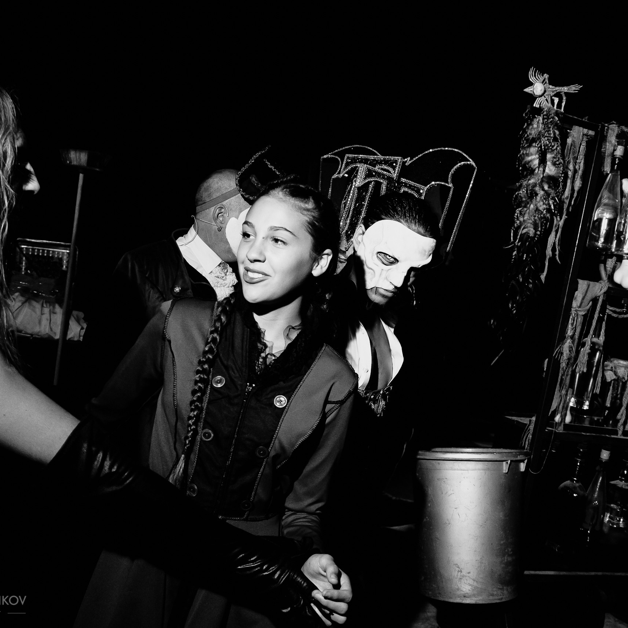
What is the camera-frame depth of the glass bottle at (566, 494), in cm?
213.9
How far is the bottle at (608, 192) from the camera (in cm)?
206.0
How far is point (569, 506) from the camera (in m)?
2.10
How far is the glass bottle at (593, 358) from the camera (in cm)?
209.1
